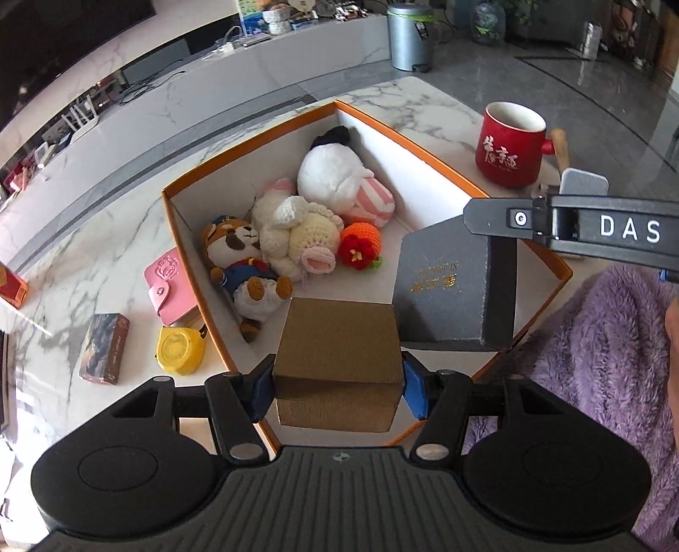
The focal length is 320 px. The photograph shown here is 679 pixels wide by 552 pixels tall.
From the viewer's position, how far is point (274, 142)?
1.018 ft

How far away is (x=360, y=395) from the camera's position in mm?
120

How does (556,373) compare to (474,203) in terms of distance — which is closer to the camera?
(474,203)

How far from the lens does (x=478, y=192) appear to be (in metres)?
0.217

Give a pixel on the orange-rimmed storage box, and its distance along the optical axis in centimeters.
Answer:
(256,140), 29.8 centimeters

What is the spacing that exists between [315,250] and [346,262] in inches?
1.44

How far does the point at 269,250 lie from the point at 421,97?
45.2 centimetres

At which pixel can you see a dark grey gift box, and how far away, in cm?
(446, 293), 15.5 cm

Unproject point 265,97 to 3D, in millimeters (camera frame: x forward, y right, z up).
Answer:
(1458, -404, 1001)

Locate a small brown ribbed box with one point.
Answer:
(337, 353)

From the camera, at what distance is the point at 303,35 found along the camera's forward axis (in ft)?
4.196

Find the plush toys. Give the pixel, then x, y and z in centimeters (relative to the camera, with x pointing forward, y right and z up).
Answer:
(297, 225), at (28.5, -3.9, 5.4)

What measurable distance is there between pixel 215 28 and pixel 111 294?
175.1 cm

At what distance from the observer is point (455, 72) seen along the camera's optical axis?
142.4 cm

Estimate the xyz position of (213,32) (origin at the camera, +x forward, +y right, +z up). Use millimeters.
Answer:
(1265, -720, 1431)

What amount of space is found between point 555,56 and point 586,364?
2.983m

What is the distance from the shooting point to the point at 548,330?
192mm

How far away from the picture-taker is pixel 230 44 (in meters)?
1.250

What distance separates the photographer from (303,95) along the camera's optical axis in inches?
55.19

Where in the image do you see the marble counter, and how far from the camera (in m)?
(106, 237), 0.432 m

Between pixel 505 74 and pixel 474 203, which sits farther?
pixel 505 74

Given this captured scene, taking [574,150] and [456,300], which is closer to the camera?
[456,300]
